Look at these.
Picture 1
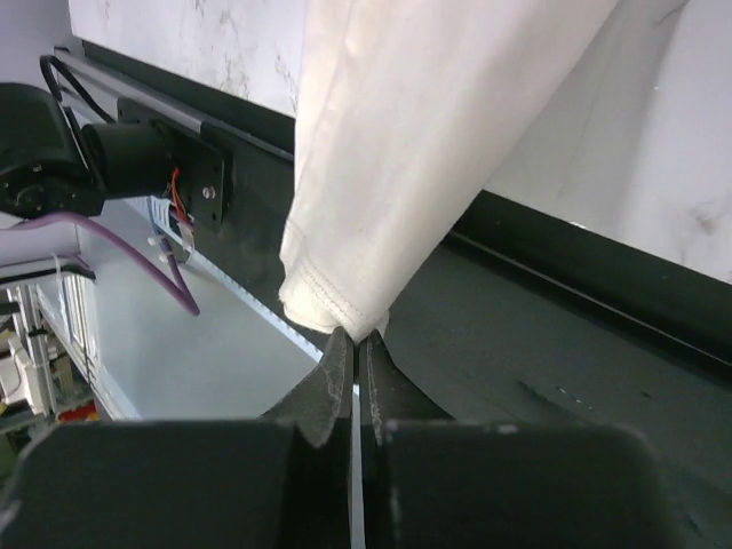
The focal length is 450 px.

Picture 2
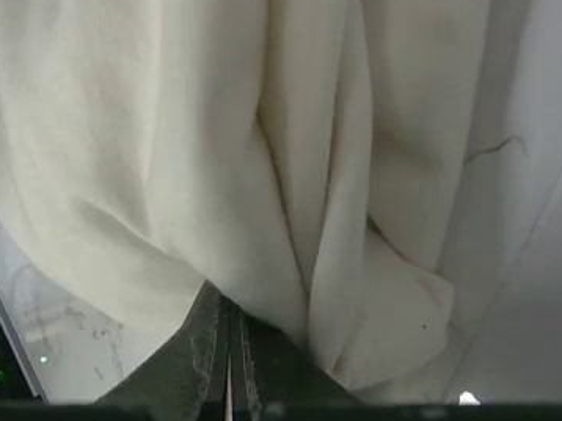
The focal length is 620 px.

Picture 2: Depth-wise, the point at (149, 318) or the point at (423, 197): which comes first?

the point at (423, 197)

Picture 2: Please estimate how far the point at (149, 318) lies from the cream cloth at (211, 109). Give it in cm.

8.1 cm

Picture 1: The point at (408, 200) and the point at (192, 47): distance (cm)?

29.7 cm

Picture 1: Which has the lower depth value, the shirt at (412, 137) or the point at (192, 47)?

the shirt at (412, 137)

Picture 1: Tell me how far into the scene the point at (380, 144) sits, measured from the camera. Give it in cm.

15.8 cm

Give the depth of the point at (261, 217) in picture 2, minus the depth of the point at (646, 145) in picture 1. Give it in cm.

-5.1 cm

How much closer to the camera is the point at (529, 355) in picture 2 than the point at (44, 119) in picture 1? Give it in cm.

19.9 cm

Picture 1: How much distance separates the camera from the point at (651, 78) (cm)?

15.6 cm

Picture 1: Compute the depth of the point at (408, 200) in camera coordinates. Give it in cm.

14.7 cm

